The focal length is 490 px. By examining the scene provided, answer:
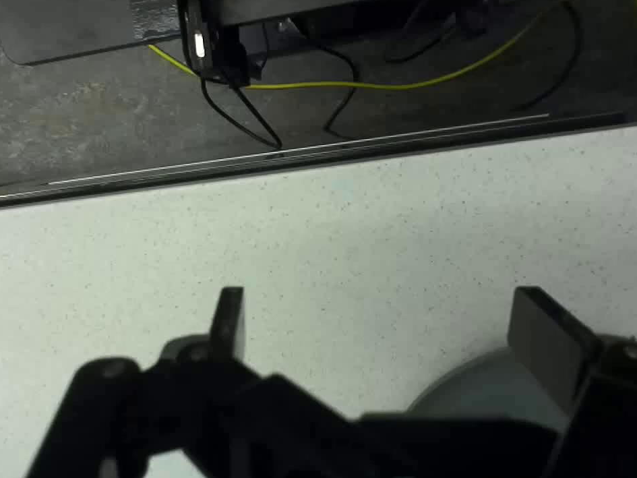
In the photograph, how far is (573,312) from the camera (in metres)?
0.39

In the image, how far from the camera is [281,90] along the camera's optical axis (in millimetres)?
1287

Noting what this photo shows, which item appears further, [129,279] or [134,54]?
[134,54]

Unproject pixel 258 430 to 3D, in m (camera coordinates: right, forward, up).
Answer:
(-0.011, 0.088, -0.034)

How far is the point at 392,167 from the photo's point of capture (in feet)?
1.23

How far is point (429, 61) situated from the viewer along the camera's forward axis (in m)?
1.23

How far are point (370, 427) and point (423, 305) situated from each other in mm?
314

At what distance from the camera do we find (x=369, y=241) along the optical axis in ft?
1.28

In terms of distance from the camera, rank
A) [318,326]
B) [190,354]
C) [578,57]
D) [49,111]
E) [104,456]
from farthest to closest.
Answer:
1. [49,111]
2. [578,57]
3. [318,326]
4. [190,354]
5. [104,456]

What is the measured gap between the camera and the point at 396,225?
0.39m

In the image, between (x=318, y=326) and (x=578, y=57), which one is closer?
(x=318, y=326)

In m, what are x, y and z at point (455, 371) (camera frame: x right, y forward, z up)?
(0.105, 0.390, -0.102)

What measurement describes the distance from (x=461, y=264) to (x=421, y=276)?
0.03m

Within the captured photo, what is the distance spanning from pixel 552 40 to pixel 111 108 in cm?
113.0

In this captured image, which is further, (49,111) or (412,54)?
(49,111)

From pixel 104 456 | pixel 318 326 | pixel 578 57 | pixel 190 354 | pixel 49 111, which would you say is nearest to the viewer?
pixel 104 456

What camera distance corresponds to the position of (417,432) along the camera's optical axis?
94mm

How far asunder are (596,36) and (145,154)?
1.16m

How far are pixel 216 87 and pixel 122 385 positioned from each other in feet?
4.27

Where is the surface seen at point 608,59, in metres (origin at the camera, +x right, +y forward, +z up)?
(0.668, 1.204, 0.415)

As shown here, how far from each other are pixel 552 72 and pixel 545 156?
3.268 ft

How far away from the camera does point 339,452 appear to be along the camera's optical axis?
7.8cm

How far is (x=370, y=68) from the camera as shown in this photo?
124.3cm
